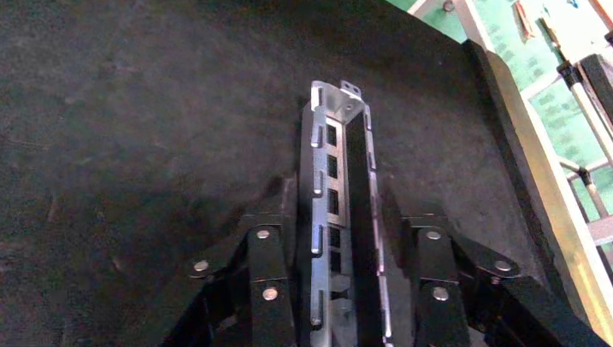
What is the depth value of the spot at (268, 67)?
About 19.0 centimetres.
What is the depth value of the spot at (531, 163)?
About 31.7 centimetres.
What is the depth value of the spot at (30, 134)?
About 12.0 centimetres.
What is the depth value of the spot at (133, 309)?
About 11.5 centimetres.
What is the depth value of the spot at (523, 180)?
About 29.3 centimetres.
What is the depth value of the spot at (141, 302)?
About 11.7 centimetres.
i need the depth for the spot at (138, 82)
About 14.7 centimetres.
